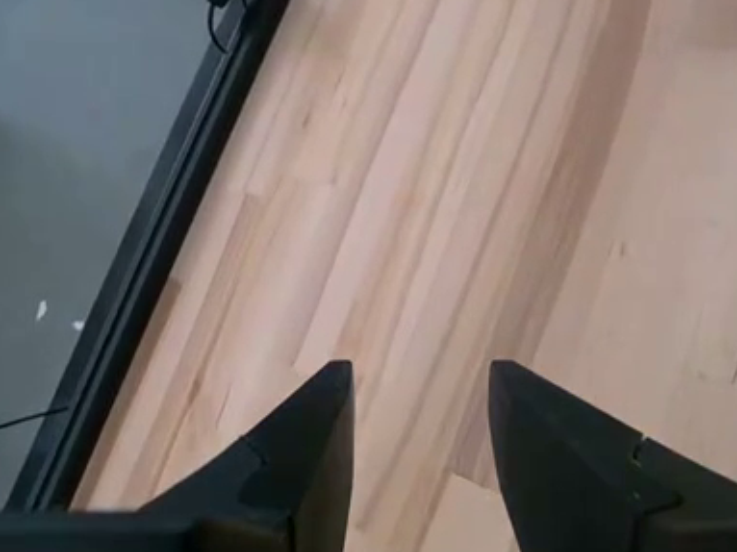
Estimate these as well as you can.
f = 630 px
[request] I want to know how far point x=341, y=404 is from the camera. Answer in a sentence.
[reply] In this image, the depth of point x=341, y=404 is roughly 0.09 m.
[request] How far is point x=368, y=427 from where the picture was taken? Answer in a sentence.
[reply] Point x=368, y=427 sits 0.36 m from the camera.
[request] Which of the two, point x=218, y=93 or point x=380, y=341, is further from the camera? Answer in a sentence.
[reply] Of point x=218, y=93 and point x=380, y=341, the more distant from the viewpoint is point x=218, y=93.
